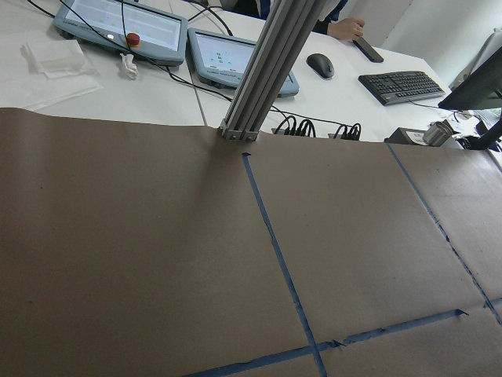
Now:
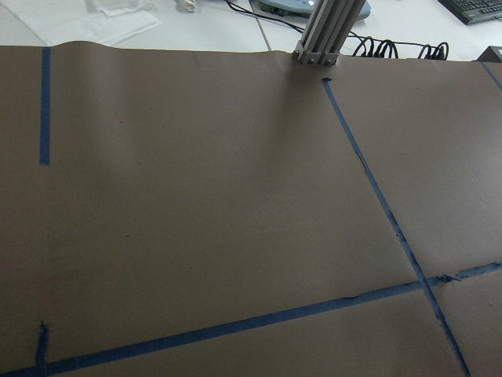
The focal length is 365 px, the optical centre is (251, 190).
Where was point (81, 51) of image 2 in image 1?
[9, 117]
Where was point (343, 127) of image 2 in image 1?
[257, 199]
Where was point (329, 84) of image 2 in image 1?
[248, 158]
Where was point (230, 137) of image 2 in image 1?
[148, 205]
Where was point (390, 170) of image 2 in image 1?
[294, 241]
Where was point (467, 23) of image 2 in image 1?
[384, 104]
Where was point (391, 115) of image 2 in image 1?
[302, 189]
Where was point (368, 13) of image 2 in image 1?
[296, 91]
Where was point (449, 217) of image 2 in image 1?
[344, 286]
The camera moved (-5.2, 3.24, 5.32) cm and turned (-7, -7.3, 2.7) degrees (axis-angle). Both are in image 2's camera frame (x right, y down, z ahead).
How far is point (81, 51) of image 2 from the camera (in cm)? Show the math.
Match in image 1: (9, 117)
Lens distortion: small
Without the rotation = (9, 117) rotated by (7, 7.3, -2.7) degrees = (61, 86)
Disparity in y = 86 − 51 = 35 px
Pixels from centre = 86 − 190 = -104 px
Depth = (focal length × move down − pixels from centre × move ahead) / disparity = (365 × 3.24 − (-104) × 5.32) / 35 = (1182.6 − (-553.28)) / 35 = 1735.88 / 35 = 49.6 cm
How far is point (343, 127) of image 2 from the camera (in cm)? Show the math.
Match in image 1: (257, 199)
Lens distortion: small
Without the rotation = (257, 199) rotated by (7, 7.3, -2.7) degrees = (303, 153)
Disparity in x = 303 − 343 = -40 px
Pixels from centre = 303 − 251 = 52 px
Depth = (focal length × move right − pixels from centre × move ahead) / disparity = (365 × (-5.2) − 52 × 5.32) / (-40) = (-1898 − 276.64) / (-40) = -2174.64 / (-40) = 54.4 cm
